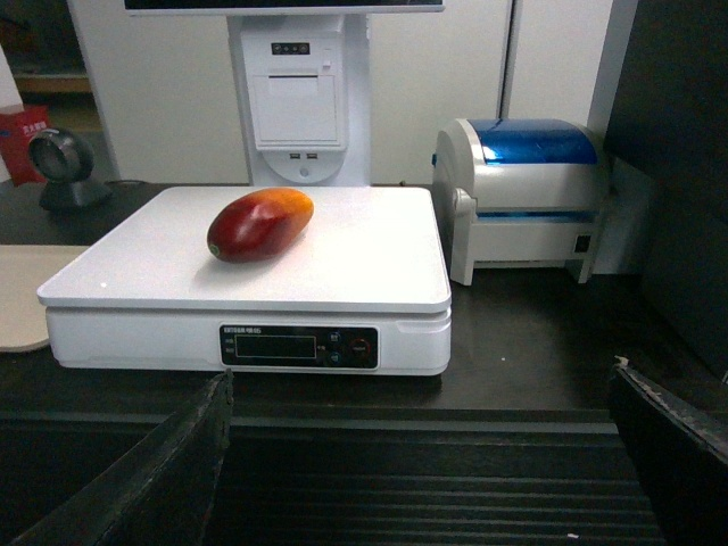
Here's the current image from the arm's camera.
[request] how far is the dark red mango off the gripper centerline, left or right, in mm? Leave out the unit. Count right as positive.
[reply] -112
